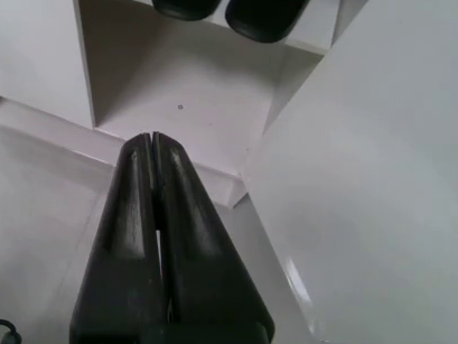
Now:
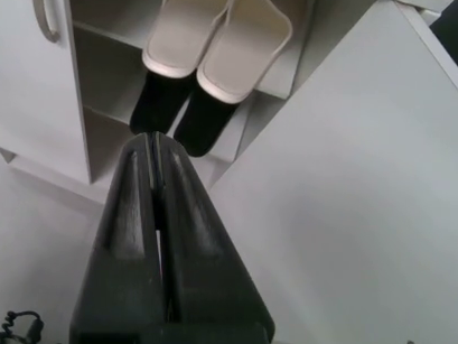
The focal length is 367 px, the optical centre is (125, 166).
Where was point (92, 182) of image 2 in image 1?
[97, 124]
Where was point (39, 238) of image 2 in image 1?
[27, 213]
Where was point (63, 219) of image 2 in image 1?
[58, 187]
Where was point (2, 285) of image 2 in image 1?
out of view
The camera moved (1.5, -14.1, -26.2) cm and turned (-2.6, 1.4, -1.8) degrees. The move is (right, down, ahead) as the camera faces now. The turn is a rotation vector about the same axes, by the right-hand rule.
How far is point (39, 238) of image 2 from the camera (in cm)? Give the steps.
In image 1: (27, 213)
Lens distortion: small
Without the rotation = (27, 213) rotated by (2.6, -1.4, 1.8) degrees = (17, 193)
Shift in y = 193 - 238 = -45 px
Pixels from centre = 193 - 166 = 27 px
Depth = (focal length * move down - pixels from centre * move ahead) / shift = (367 * (-14.1) - 27 * (-26.2)) / (-45) = (-5174.7 - (-707.4)) / (-45) = -4467.3 / (-45) = 99.3 cm
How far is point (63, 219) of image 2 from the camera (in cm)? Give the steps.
In image 1: (58, 187)
Lens distortion: small
Without the rotation = (58, 187) rotated by (2.6, -1.4, 1.8) degrees = (48, 168)
Shift in y = 168 - 219 = -51 px
Pixels from centre = 168 - 166 = 2 px
Depth = (focal length * move down - pixels from centre * move ahead) / shift = (367 * (-14.1) - 2 * (-26.2)) / (-51) = (-5174.7 - (-52.4)) / (-51) = -5122.3 / (-51) = 100.4 cm
